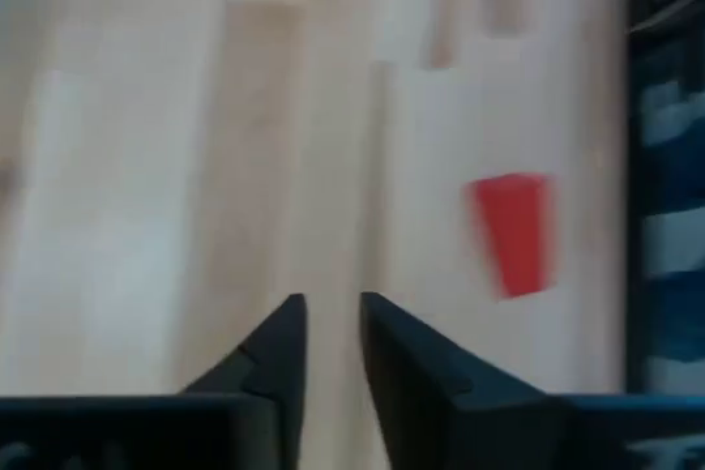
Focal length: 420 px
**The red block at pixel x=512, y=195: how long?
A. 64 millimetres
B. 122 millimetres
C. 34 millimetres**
A

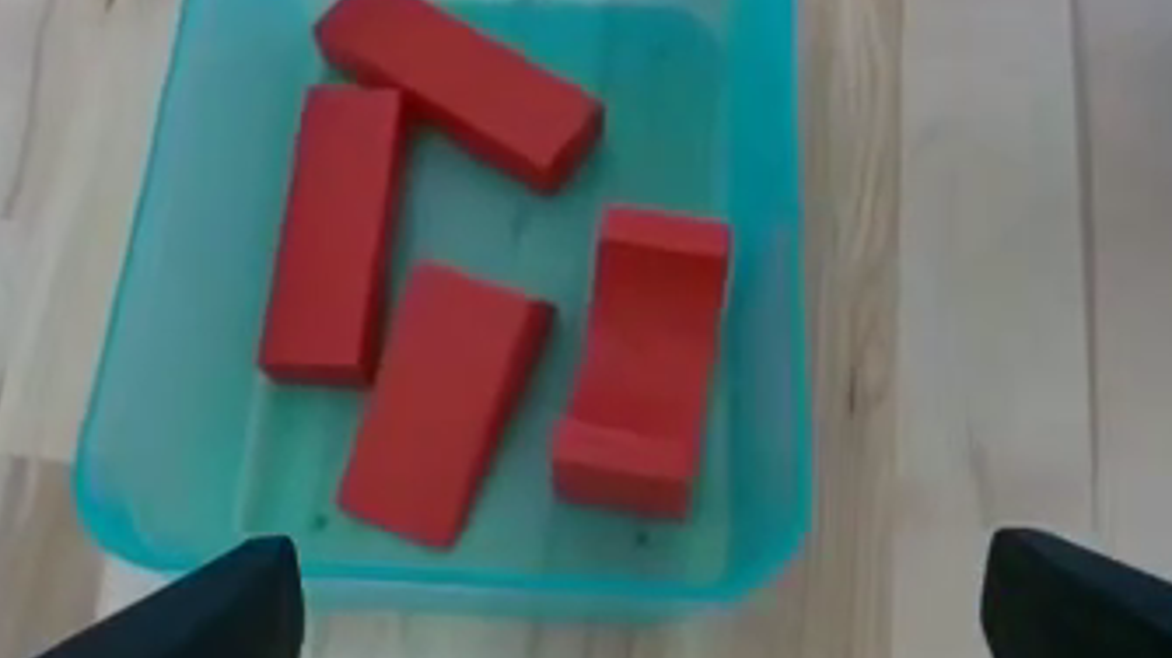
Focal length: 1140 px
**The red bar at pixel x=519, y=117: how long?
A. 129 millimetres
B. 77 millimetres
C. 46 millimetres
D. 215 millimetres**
B

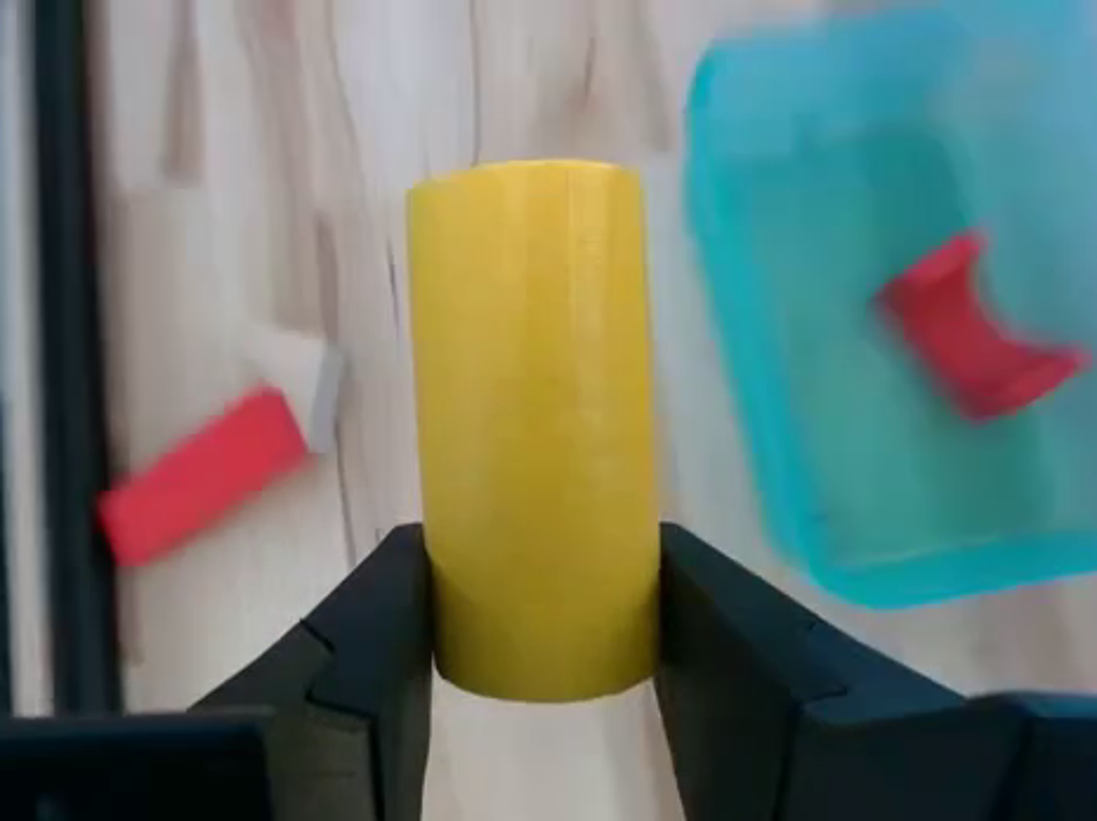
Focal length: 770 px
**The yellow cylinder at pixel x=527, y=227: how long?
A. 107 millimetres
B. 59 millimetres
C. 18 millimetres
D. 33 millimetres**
B

